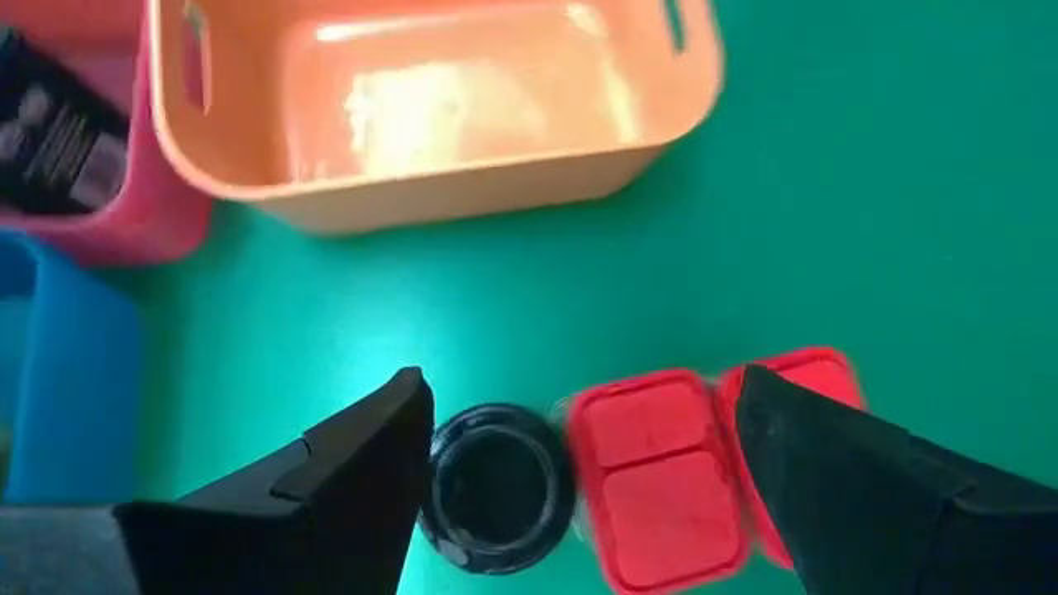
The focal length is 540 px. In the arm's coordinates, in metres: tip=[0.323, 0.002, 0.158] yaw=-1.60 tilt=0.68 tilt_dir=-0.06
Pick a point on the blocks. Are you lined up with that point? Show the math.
Blocks: at (655, 478)
Where the gripper would land if lowered vertically: (561, 431)
Offset right in the picture ≈ 0.029 m
Offset up in the picture ≈ -0.015 m
Picture right, in the arm's axes = (cos(yaw), sin(yaw)) = (cos(-1.60), sin(-1.60)) = (-0.029, -1.000)
Picture up, in the arm's axes = (-sin(yaw), cos(yaw)) = (1.000, -0.029)
Move = offset right × picture right + offset up × picture up = 0.029 × (-0.029, -1.000) + (-0.015) × (1.000, -0.029) = (-0.016, -0.029) m
Goal = tip + move = (0.323, 0.002) + (-0.016, -0.029) = (0.307, -0.027) m
Length of the move = √((-0.016)² + (-0.029)²) = 0.033 m
Lined up (within 0.02 m)? 0.033 ≥ 0.02, so no
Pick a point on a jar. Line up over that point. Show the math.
Jar: at (495, 488)
Where the gripper would land if lowered vertically: (561, 431)
Offset right in the picture ≈ -0.020 m
Offset up in the picture ≈ -0.018 m
Picture right, in the arm's axes = (cos(yaw), sin(yaw)) = (cos(-1.60), sin(-1.60)) = (-0.029, -1.000)
Picture up, in the arm's axes = (-sin(yaw), cos(yaw)) = (1.000, -0.029)
Move = offset right × picture right + offset up × picture up = -0.020 × (-0.029, -1.000) + (-0.018) × (1.000, -0.029) = (-0.017, 0.021) m
Goal = tip + move = (0.323, 0.002) + (-0.017, 0.021) = (0.306, 0.023) m
Length of the move = √((-0.017)² + 0.021²) = 0.027 m
Already lined up (within 0.02 m)? 0.027 ≥ 0.02, so no
